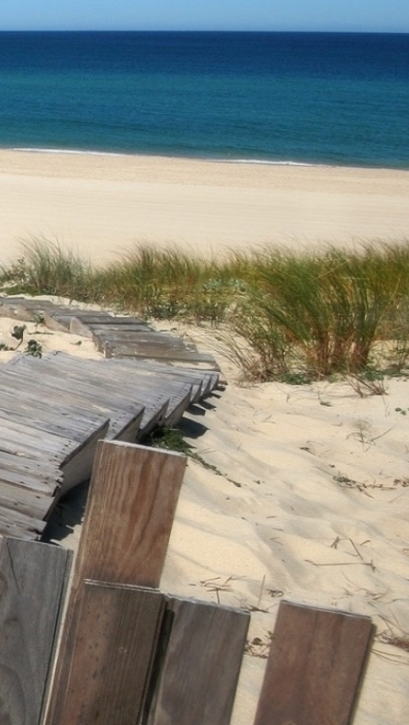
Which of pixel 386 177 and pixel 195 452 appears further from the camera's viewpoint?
pixel 386 177

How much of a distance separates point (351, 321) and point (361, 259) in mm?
2030

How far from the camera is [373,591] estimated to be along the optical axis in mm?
3487

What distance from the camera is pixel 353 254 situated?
8610mm

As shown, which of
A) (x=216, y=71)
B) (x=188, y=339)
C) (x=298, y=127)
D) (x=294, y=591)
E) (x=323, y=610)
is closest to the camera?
(x=323, y=610)

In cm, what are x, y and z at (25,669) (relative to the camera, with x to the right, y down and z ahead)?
(-35, 61, 206)

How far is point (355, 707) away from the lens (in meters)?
1.82

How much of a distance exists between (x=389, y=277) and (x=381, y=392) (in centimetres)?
182

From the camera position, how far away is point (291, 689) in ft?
5.92

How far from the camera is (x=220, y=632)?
73.1 inches

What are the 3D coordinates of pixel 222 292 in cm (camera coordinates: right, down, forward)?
(13, -50, 747)

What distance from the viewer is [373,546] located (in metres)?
3.85

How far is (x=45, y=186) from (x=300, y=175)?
7.14 m

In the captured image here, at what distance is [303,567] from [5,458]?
108cm

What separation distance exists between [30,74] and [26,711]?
66556mm

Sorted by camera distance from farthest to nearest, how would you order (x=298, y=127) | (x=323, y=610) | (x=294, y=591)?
(x=298, y=127) > (x=294, y=591) > (x=323, y=610)

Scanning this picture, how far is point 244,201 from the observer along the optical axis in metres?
17.4

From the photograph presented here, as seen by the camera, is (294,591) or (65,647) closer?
(65,647)

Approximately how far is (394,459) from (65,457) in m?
1.92

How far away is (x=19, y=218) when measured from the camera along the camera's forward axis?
47.3 ft

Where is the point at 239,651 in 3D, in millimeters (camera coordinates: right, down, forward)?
(61, 506, 1841)

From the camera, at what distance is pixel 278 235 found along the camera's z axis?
1401cm

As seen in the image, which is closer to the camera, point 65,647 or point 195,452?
point 65,647
